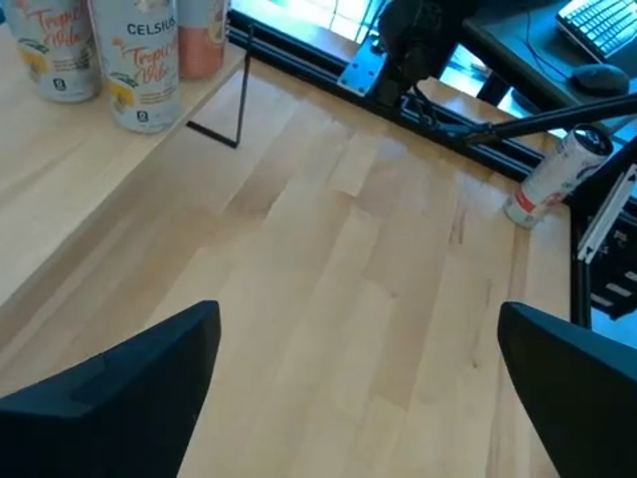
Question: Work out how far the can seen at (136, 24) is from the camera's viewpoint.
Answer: roughly 28.9 centimetres

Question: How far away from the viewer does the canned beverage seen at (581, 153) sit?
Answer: roughly 53.1 centimetres

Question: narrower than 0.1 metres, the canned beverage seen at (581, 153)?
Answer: yes

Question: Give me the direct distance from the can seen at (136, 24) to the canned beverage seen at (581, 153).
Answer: roughly 51.4 centimetres

